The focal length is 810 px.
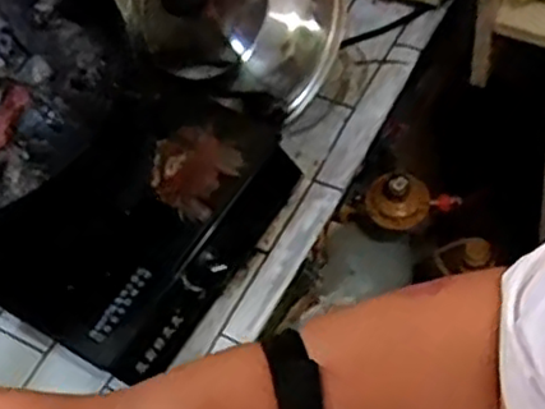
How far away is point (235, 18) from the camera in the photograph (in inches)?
37.77

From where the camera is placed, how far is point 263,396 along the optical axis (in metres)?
0.398

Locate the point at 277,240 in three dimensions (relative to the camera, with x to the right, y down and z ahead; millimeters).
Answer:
(7, 39, 840)

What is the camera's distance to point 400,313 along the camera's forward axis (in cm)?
42.3

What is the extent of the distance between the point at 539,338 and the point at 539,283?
0.037m

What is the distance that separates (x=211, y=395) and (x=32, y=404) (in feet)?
0.284

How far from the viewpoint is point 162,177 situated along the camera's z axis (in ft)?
2.626

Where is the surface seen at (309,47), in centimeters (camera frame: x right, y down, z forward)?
(4.2, -16.2, 88.3)

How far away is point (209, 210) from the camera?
2.547ft

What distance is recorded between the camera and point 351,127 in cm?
87.6

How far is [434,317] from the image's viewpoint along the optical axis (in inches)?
16.41

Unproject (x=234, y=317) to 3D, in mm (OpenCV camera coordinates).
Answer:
(-37, 113, 802)

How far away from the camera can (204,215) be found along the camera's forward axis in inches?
30.49

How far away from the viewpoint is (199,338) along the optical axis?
0.795 m
